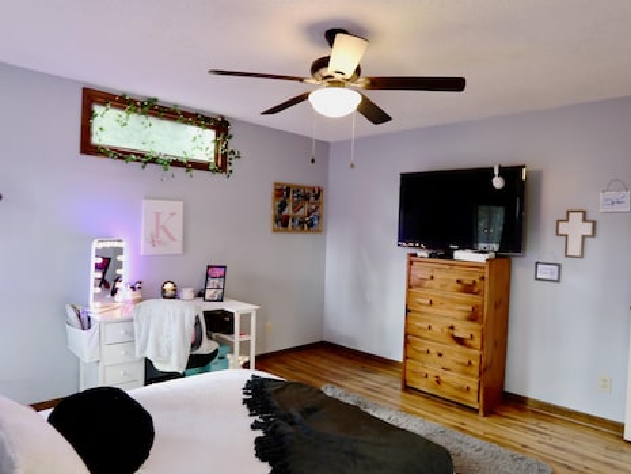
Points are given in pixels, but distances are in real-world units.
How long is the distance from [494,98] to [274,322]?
3054mm

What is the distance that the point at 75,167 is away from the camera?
130 inches

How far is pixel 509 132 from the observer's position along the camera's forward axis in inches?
148

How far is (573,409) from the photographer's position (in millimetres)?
3381

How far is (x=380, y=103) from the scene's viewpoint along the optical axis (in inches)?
138

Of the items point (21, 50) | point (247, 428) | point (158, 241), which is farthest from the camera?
point (158, 241)

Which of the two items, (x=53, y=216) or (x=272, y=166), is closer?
(x=53, y=216)

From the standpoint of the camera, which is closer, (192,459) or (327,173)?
(192,459)

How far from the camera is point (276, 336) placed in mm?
4732

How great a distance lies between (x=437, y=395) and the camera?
3.70 metres

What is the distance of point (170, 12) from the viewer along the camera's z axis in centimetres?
214

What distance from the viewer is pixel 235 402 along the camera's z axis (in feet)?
6.61

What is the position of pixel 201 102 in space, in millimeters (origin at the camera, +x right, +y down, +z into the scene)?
(-974, -1148, 3682)

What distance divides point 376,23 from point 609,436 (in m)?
3.26

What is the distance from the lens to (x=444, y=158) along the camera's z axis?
13.6 ft

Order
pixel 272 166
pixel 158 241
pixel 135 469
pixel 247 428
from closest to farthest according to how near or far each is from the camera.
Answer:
pixel 135 469
pixel 247 428
pixel 158 241
pixel 272 166

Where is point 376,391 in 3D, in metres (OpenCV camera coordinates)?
(0.55, 1.39, 3.81)

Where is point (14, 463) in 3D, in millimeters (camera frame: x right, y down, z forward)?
(-709, 534, 998)

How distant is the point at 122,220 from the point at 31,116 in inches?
38.3

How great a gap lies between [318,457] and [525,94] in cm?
296

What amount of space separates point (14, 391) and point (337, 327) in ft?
10.4

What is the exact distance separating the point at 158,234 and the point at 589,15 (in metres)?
3.32
